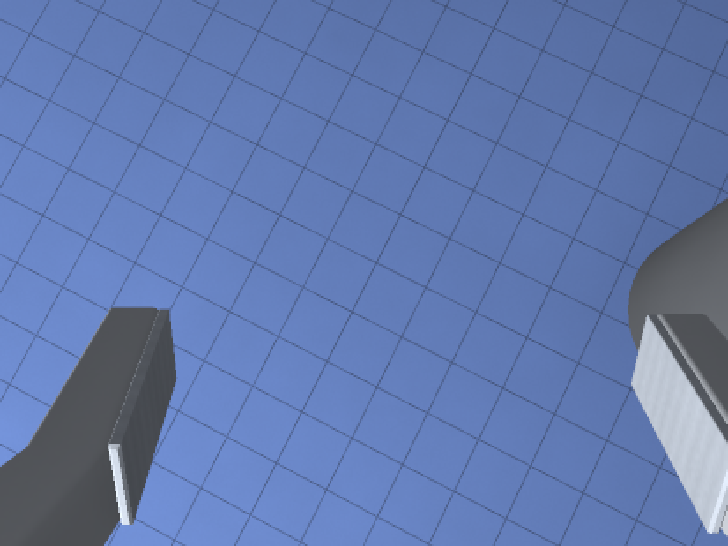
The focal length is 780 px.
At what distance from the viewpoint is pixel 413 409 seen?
0.851 ft

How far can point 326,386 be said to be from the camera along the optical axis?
260 mm

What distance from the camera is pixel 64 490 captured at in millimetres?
80

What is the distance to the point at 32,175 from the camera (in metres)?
0.266

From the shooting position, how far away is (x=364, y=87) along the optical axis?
0.882ft

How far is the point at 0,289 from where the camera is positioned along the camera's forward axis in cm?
26.3

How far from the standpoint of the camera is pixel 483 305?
0.861 ft

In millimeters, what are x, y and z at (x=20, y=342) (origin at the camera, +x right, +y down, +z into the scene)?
(-117, 24, 261)

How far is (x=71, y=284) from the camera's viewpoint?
0.862 ft

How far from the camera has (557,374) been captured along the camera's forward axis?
261 mm
